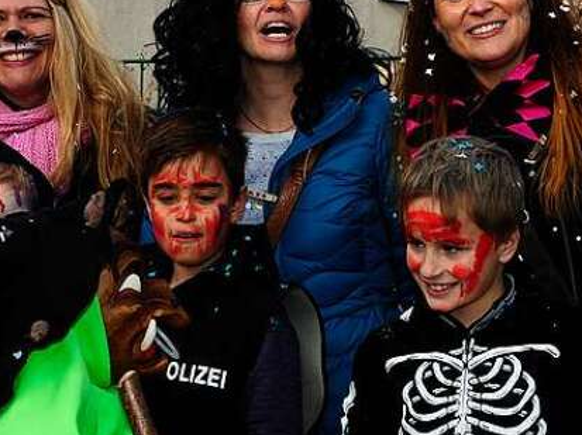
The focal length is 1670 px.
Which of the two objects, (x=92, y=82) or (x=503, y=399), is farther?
(x=92, y=82)

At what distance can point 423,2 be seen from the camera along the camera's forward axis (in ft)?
11.7

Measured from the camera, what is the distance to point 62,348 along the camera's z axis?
9.06ft

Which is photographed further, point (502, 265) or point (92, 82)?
point (92, 82)

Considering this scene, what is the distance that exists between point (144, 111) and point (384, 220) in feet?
2.15

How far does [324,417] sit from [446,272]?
468 millimetres

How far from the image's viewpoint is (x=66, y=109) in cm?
367

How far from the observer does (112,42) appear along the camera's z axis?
648 inches

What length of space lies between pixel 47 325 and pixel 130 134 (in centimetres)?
104

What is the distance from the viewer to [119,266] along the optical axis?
3075mm

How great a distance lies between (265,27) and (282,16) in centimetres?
4

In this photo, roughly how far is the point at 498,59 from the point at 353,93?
1.13 ft

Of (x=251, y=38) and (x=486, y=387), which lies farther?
(x=251, y=38)

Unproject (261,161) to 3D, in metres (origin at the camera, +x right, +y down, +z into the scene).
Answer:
(-0.06, -0.12, 3.57)

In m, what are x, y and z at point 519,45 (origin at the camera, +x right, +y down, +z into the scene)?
(0.46, -0.35, 3.43)

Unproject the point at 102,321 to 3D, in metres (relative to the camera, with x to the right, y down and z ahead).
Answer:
(-0.33, 0.18, 2.86)

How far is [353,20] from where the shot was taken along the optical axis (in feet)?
12.2

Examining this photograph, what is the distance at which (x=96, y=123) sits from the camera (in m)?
3.68

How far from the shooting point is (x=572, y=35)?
3.45 meters

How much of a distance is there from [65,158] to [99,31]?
0.41 metres

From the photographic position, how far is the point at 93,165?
3643 mm
